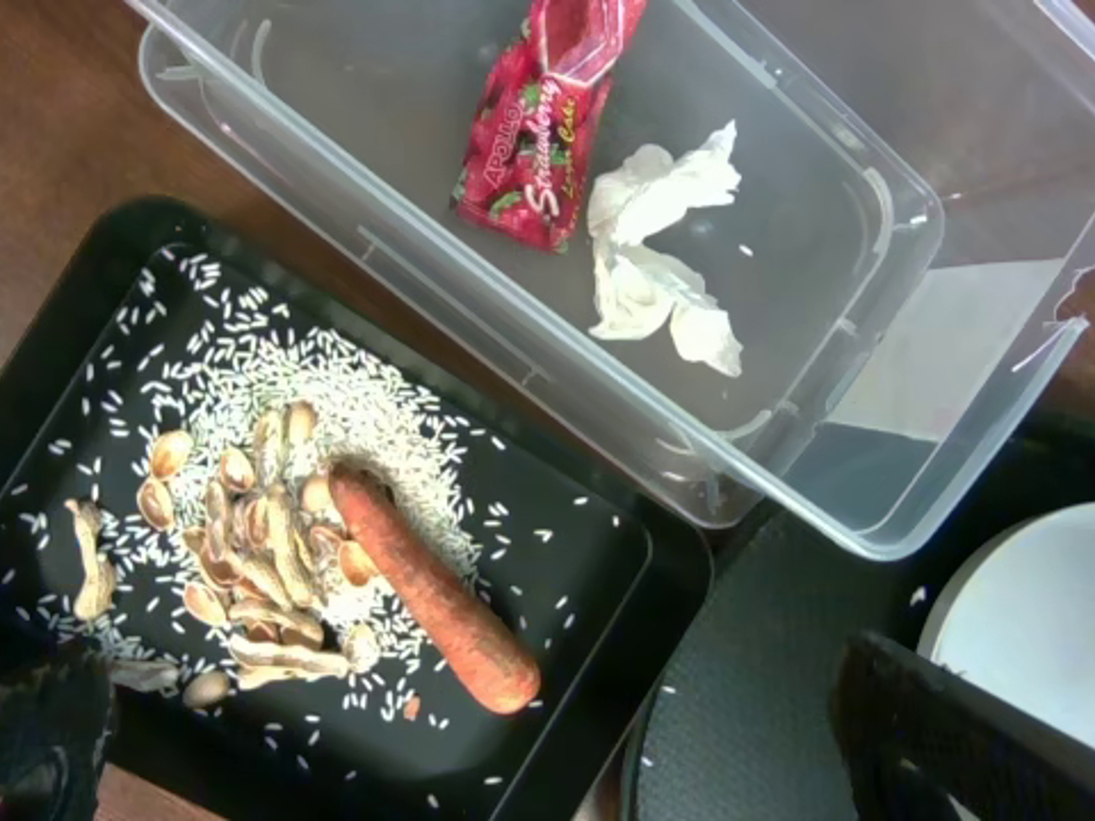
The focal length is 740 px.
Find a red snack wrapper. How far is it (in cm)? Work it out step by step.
Pixel: (534, 126)
Edge pixels: (485, 91), (596, 125)
Apparent size = √((596 − 485)² + (125 − 91)²) = 116 px
Physical size ≈ 4.8 cm
Distance = focal length × physical size ÷ apparent size = 740 × 4.8 ÷ 116 = 30.6 cm
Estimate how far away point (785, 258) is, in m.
0.338
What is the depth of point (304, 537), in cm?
30.2
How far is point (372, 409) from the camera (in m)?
0.311
